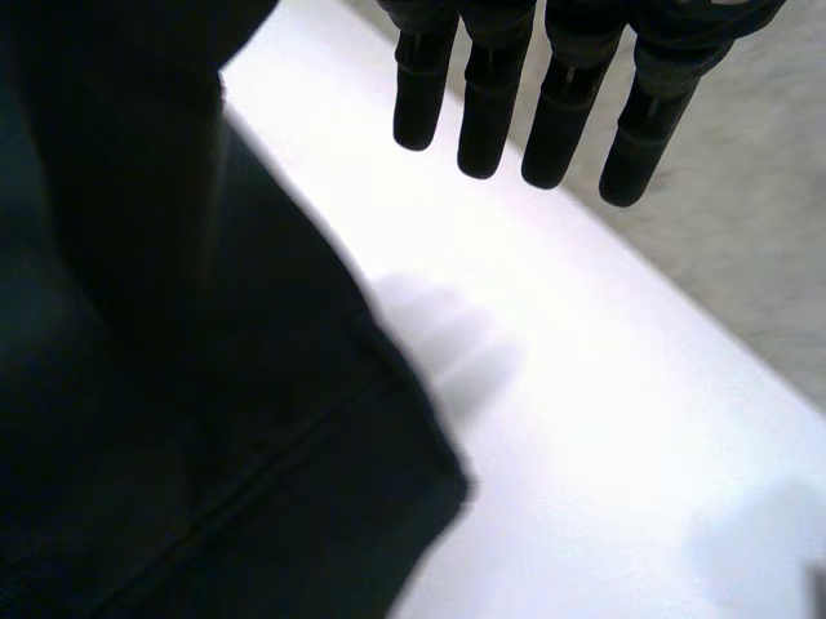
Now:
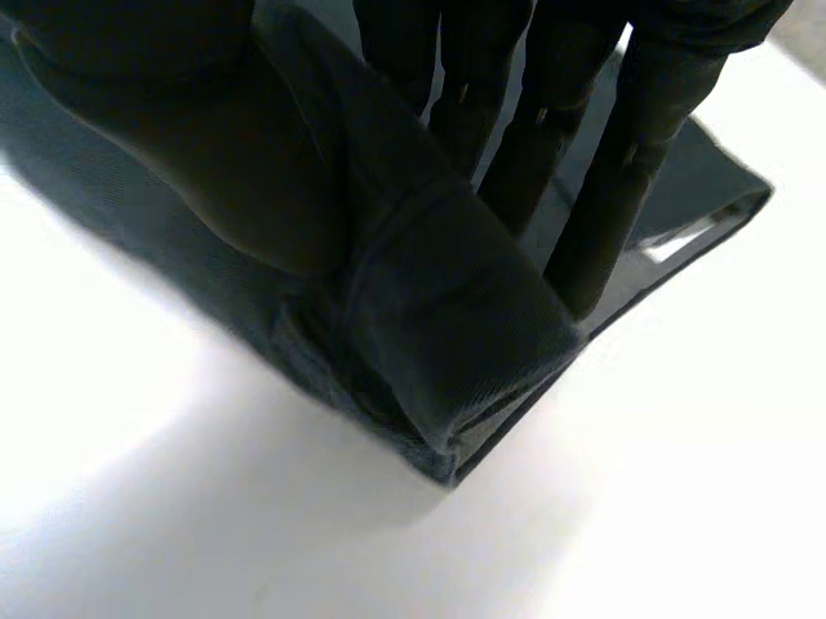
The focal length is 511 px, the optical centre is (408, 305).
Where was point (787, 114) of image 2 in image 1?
[588, 268]
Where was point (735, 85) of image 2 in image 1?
[537, 240]
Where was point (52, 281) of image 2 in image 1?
out of view
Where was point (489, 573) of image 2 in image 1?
out of view
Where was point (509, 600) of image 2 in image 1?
out of view
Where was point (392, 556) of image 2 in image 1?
out of view
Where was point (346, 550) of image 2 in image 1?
out of view
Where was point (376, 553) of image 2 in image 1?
out of view
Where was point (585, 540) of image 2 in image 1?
out of view
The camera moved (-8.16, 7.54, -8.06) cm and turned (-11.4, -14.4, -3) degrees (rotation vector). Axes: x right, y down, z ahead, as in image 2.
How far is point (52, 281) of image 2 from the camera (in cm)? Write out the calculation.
Same point in image 1: out of view, so can't triangulate
Depth: about 19.1 cm
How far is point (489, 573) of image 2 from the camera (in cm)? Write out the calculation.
Same point in image 1: out of view, so can't triangulate
Depth: about 19.0 cm
